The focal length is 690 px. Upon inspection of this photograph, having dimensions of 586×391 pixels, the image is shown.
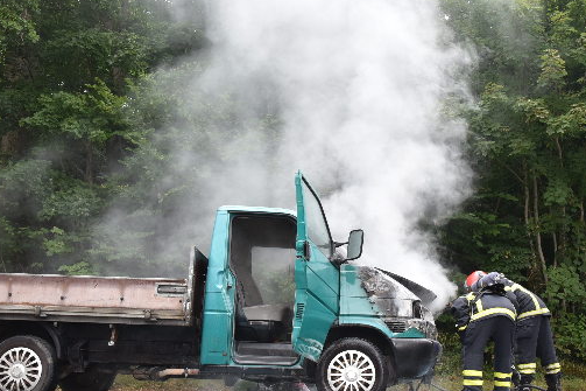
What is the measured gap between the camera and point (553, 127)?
12859 millimetres

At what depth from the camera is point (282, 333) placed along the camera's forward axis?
7427mm

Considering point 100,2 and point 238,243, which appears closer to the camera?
point 238,243

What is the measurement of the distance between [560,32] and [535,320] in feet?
26.0

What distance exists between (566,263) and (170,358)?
35.6 ft

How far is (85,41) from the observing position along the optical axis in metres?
15.6

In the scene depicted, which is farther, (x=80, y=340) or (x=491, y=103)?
(x=491, y=103)

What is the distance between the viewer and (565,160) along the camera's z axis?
14748mm

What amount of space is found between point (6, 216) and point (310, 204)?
31.0 ft

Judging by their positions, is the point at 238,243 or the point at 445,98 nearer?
the point at 238,243

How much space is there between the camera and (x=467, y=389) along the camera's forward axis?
23.1ft

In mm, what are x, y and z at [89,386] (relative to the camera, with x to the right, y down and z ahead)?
(-2455, 2312, 8419)

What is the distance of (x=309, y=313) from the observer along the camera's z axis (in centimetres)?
672

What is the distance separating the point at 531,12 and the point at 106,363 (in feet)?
36.7

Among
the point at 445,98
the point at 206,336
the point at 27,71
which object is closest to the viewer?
the point at 206,336

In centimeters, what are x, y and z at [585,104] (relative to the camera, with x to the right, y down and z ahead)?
(564, -176, 1298)

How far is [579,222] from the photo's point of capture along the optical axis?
15.3 meters

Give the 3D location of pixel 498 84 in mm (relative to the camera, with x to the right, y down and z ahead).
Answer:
(4141, -2236, 13727)

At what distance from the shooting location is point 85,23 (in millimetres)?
16271

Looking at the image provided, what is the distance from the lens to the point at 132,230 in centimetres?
1367

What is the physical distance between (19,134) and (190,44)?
4.52 meters

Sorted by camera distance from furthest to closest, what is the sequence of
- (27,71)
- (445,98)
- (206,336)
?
1. (27,71)
2. (445,98)
3. (206,336)

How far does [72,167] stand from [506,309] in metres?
11.0
